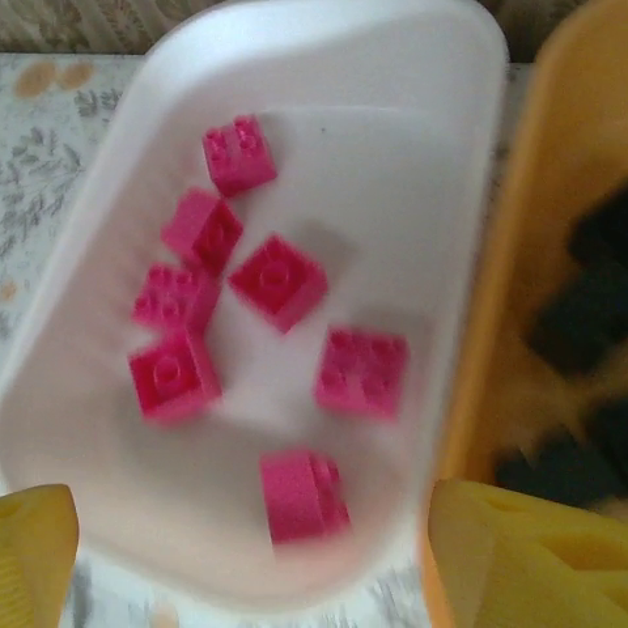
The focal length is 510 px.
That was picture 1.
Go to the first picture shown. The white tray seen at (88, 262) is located 0.165 m from the end effector's fingertips.
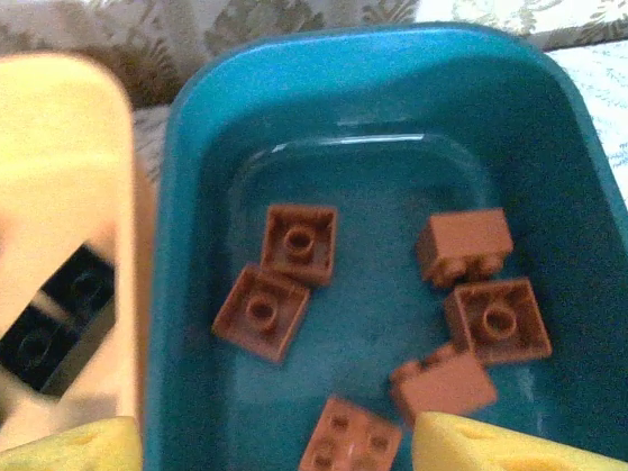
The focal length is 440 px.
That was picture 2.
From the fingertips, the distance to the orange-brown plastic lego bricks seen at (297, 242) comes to 0.124 m.
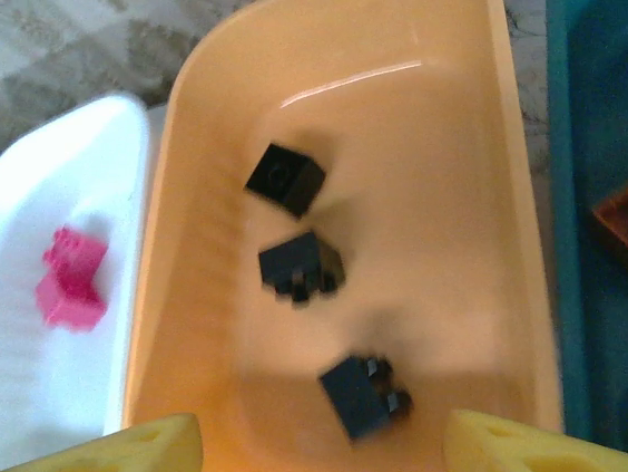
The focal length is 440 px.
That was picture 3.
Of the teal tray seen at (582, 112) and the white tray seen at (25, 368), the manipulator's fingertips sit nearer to the teal tray.
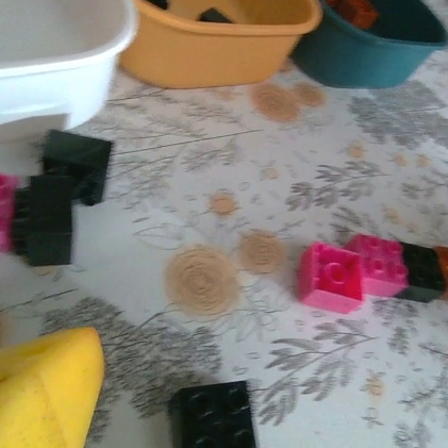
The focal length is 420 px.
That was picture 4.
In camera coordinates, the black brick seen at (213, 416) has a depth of 0.169 m.
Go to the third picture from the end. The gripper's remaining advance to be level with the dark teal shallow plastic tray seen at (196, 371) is 0.072 m.
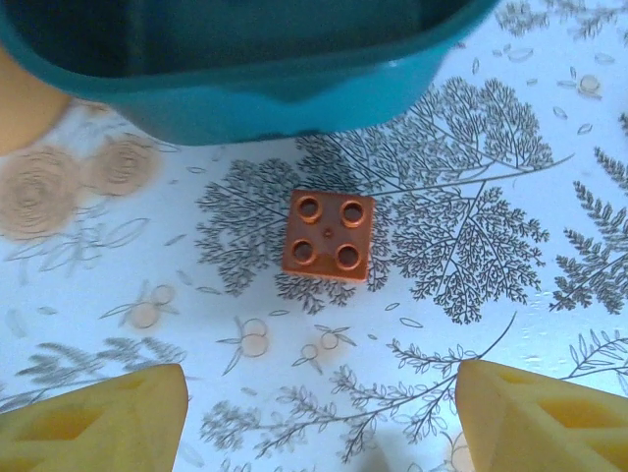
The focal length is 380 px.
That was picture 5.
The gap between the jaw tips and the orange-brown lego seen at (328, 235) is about 0.058 m.
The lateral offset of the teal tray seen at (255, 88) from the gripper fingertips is 0.018 m to the left.
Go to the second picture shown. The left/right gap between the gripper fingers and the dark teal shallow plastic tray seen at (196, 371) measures 0.031 m to the left.
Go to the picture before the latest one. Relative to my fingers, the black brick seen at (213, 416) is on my left.
